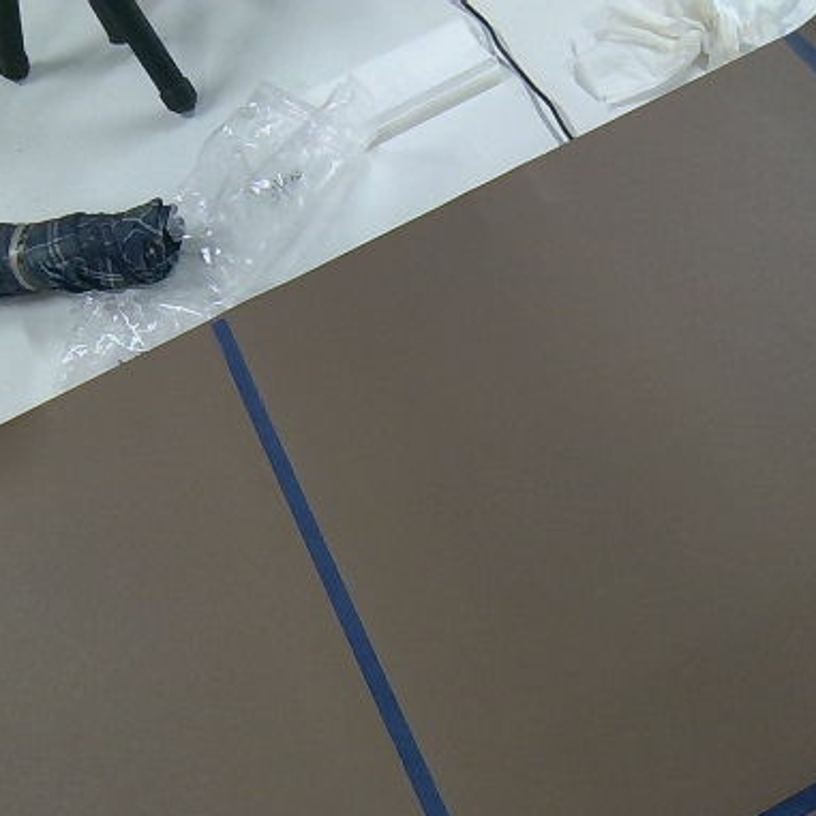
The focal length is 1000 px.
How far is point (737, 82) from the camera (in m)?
0.613
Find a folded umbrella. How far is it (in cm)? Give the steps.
Pixel: (33, 253)
Edges: (22, 223), (33, 293)
Span in pixels = √((33 - 22)² + (293 - 223)²) = 71 px
Actual span ≈ 5.1 cm
Distance = focal length × actual span / span in pixels = 1000 × 5.1 / 71 = 71.8 cm
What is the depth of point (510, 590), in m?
0.496
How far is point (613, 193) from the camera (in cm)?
59.1
